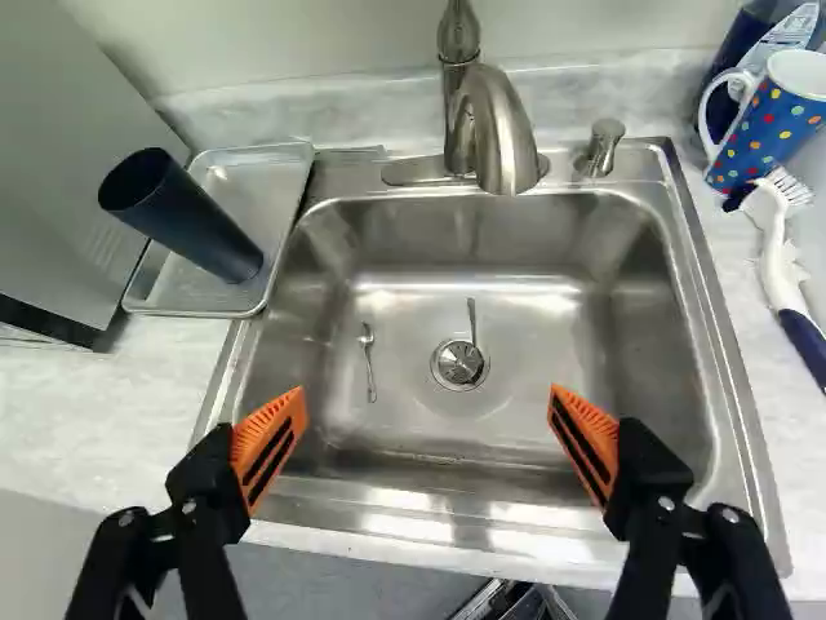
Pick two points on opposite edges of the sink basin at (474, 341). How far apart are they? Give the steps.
Actual span: about 61.5 cm
Endpoints: (233, 328), (738, 356)
Apparent span = sqrt((738 - 233)^2 + (356 - 328)^2) = 506 px
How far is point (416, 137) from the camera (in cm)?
52.2
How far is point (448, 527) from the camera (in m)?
0.314
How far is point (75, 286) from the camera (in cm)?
38.5
